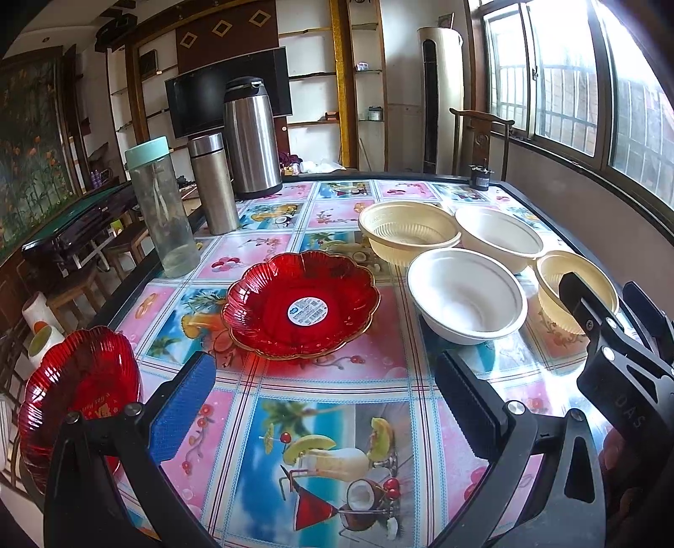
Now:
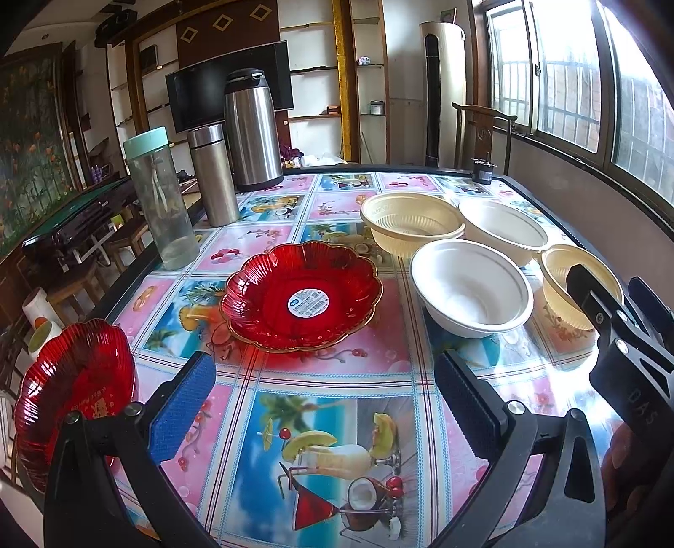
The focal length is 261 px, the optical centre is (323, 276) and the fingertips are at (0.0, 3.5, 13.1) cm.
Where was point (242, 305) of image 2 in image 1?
[243, 313]
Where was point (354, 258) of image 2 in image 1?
[351, 267]
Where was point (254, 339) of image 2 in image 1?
[255, 347]
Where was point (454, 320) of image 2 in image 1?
[449, 328]
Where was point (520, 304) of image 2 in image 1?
[515, 311]
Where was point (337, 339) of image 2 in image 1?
[335, 346]
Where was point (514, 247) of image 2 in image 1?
[509, 254]
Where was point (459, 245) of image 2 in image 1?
[455, 254]
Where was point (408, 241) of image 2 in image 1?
[404, 250]
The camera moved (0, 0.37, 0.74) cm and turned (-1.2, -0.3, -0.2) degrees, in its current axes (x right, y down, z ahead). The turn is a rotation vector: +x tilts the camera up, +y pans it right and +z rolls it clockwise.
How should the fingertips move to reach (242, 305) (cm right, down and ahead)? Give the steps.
In image 1: (243, 313)
Lens distortion: small
Corrected for the turn = (243, 313) rotated by (1.2, 0.3, 0.2) degrees = (245, 307)
Parallax in x = 245 - 242 = 3 px, too small to triangulate
Estimated depth ≈ 25.7 cm
Right of the camera ≈ -8.3 cm
Down from the camera ≈ 2.9 cm
From the fingertips = (right, down, depth) - fingertips = (-8.3, 2.9, 25.7) - (0.0, 3.5, 13.1) = (-8.3, -0.6, 12.6) cm
Between the fingers? no
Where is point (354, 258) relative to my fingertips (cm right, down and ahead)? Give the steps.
In image 1: (351, 267)
Lens distortion: small
Corrected for the turn = (351, 267) rotated by (1.2, 0.3, 0.2) degrees = (352, 262)
Parallax in y = 262 - 258 = 4 px, too small to triangulate
Estimated depth ≈ 29.2 cm
Right of the camera = (x - centre x) * depth / focal length = (354 - 323) * 29.2 / 261 = 3.5 cm
Down from the camera = (y - centre y) * depth / focal length = (258 - 276) * 29.2 / 261 = -2.0 cm
From the fingertips = (right, down, depth) - fingertips = (3.5, -2.0, 29.2) - (0.0, 3.5, 13.1) = (3.5, -5.5, 16.1) cm
Between the fingers? no
